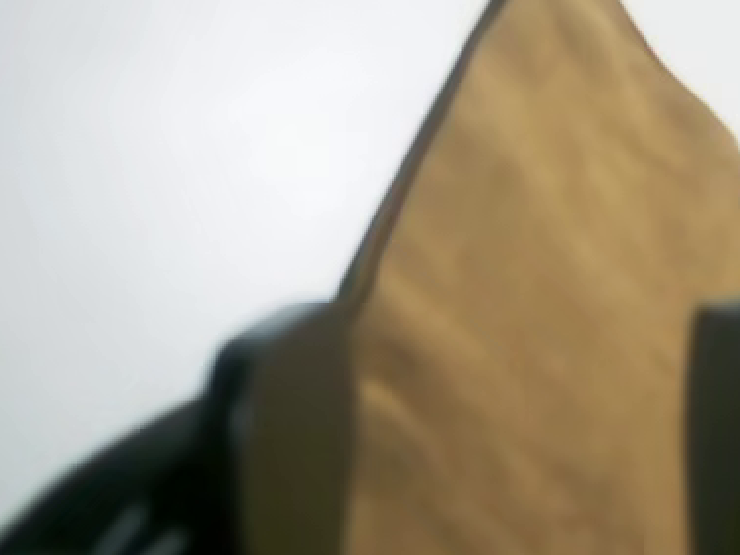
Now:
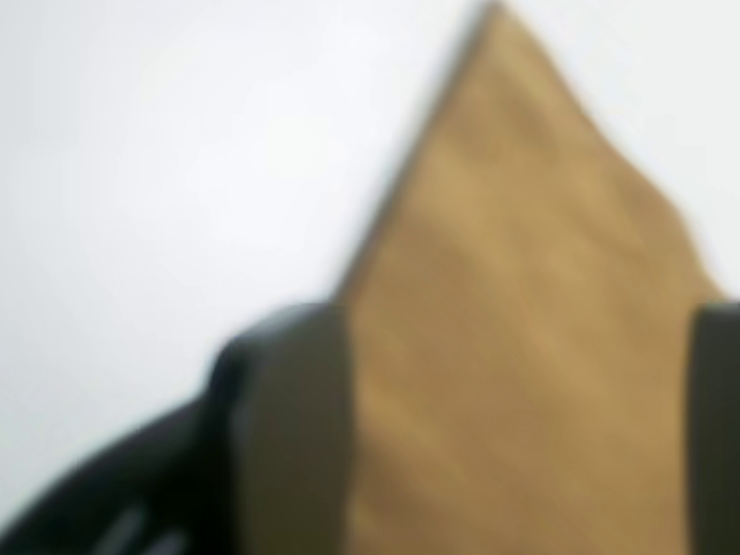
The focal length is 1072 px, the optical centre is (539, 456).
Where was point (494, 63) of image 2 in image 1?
out of view
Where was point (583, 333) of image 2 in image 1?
[624, 247]
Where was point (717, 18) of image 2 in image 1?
out of view
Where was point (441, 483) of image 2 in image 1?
[485, 390]
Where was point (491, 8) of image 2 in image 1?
out of view
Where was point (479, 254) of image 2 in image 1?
[522, 168]
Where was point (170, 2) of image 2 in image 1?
out of view
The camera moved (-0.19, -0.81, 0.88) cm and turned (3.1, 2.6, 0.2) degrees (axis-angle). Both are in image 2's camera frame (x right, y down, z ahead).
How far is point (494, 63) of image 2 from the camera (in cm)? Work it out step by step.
In image 1: out of view, so can't triangulate
Depth by eye: about 26.8 cm
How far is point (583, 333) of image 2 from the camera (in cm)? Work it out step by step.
In image 1: (624, 247)
Lens distortion: small
Without the rotation = (624, 247) rotated by (-3.1, -2.6, -0.2) degrees = (574, 307)
Parallax in y = 307 - 333 = -26 px
Pixels from centre = 307 - 456 = -149 px
Depth = (focal length * move down - pixels from centre * move ahead) / parallax = (1072 * (-0.81) - (-149) * 0.88) / (-26) = (-868.32 - (-131.12)) / (-26) = -737.2 / (-26) = 28.4 cm
